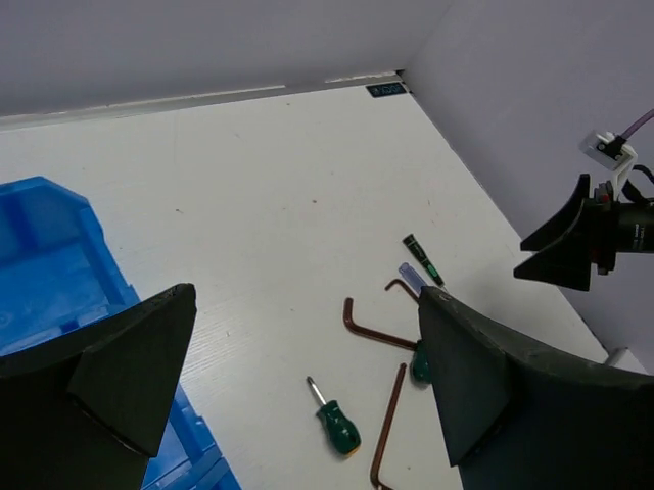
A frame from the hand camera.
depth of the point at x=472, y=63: 82.4 centimetres
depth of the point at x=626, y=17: 62.2 centimetres
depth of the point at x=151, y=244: 49.5 centimetres
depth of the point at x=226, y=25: 57.9 centimetres
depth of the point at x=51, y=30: 46.0 centimetres
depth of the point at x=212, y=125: 62.2 centimetres
